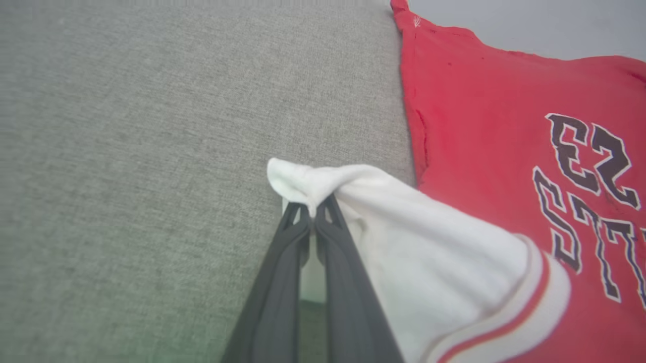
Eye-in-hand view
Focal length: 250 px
Does the gap between the lens and pixel (81,231) exceed 3 in? Reply YES or NO.

YES.

What distance is pixel (232,115) from the camera at, in inches? A rough figure will do.

5 in.

Now determine: pixel (159,50) or pixel (529,163), which is farther from the camera?

Pixel (529,163).

Tell me the distance from the camera to pixel (361,48). Report lengths in inches. A rough figure will do.

8 in.

